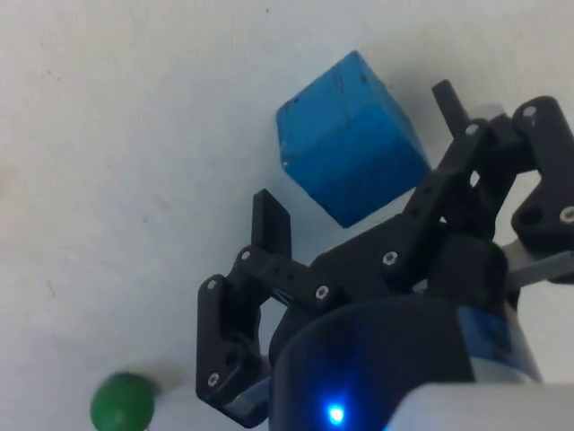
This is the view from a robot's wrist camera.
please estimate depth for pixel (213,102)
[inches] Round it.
The depth is 10 in.
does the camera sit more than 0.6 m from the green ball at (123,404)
No.
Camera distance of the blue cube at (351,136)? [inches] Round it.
Approximately 9 in.
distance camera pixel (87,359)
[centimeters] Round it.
The depth is 39 cm.
